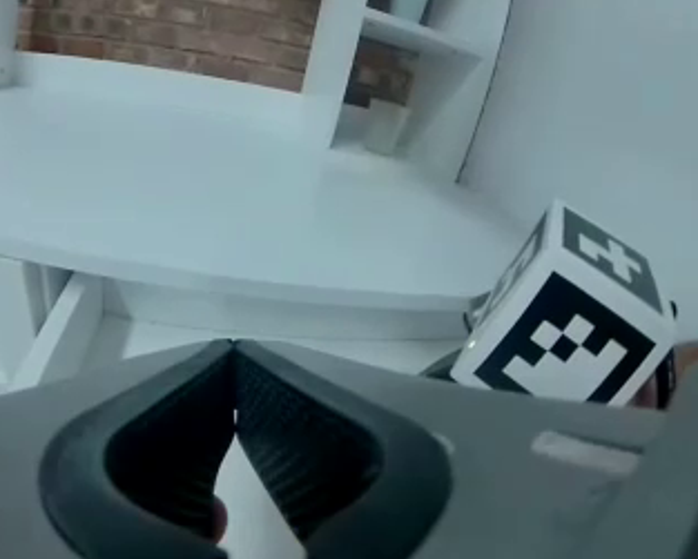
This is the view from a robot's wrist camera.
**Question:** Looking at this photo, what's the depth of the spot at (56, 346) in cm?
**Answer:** 17.3 cm

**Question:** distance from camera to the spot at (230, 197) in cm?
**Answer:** 31.4 cm

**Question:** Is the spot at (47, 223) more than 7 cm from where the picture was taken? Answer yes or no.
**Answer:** yes

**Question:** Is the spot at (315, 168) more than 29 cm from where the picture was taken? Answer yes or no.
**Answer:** yes

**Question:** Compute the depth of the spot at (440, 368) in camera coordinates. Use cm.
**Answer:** 23.8 cm

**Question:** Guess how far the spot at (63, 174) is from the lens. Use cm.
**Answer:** 23.1 cm

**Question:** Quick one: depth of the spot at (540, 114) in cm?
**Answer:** 84.1 cm

